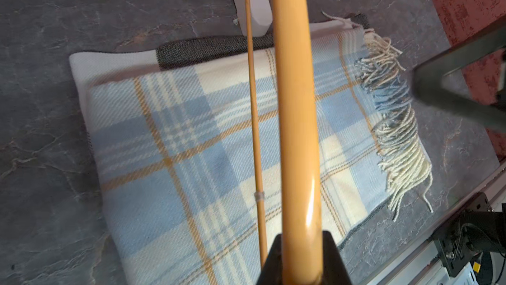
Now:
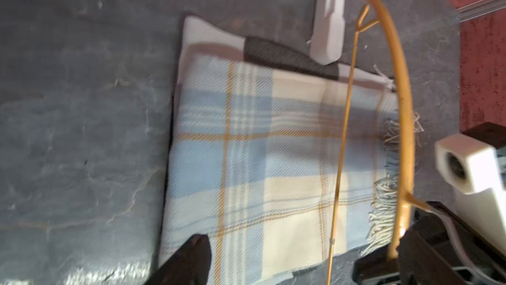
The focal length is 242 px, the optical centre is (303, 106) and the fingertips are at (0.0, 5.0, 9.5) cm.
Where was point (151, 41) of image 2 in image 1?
[41, 100]
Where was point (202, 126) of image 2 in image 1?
[130, 164]
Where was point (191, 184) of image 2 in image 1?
[145, 232]
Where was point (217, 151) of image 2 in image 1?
[163, 182]
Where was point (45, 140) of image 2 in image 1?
out of view
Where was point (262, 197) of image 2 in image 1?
[244, 205]
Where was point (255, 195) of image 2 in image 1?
[234, 206]
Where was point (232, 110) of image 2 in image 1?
[160, 131]
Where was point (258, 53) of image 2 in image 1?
[175, 58]
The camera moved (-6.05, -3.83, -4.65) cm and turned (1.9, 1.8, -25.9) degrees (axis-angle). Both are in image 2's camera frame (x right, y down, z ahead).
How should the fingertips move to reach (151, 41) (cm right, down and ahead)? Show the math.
Match in image 1: (41, 100)
Lens distortion: small
Corrected for the turn = (41, 100) rotated by (-1.9, -1.8, 25.9) degrees = (55, -11)
Shift in x = 55 - 151 = -96 px
Pixels from centre = 55 - 303 = -248 px
Depth = (focal length * move right - pixels from centre * move ahead) / shift = (242 * (-6.05) - (-248) * (-4.65)) / (-96) = (-1464.1 - 1153.2) / (-96) = -2617.3 / (-96) = 27.3 cm
Right of the camera: about -17.1 cm
Down from the camera: about -6.8 cm
From the fingertips = (right, down, depth) - fingertips = (-17.1, -6.8, 27.3) - (0.0, 5.0, 9.5) = (-17.1, -11.8, 17.8) cm
Between the fingers? no
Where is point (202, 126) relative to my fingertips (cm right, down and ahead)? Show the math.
Match in image 1: (130, 164)
Lens distortion: small
Corrected for the turn = (130, 164) rotated by (-1.9, -1.8, 25.9) degrees = (108, 88)
Shift in x = 108 - 202 = -94 px
Pixels from centre = 108 - 303 = -195 px
Depth = (focal length * move right - pixels from centre * move ahead) / shift = (242 * (-6.05) - (-195) * (-4.65)) / (-94) = (-1464.1 - 906.75) / (-94) = -2370.85 / (-94) = 25.2 cm
Right of the camera = (x - centre x) * depth / focal length = (202 - 303) * 25.2 / 242 = -10.5 cm
Down from the camera = (y - centre y) * depth / focal length = (126 - 106) * 25.2 / 242 = 2.1 cm
From the fingertips = (right, down, depth) - fingertips = (-10.5, 2.1, 25.2) - (0.0, 5.0, 9.5) = (-10.5, -2.9, 15.7) cm
Between the fingers? no
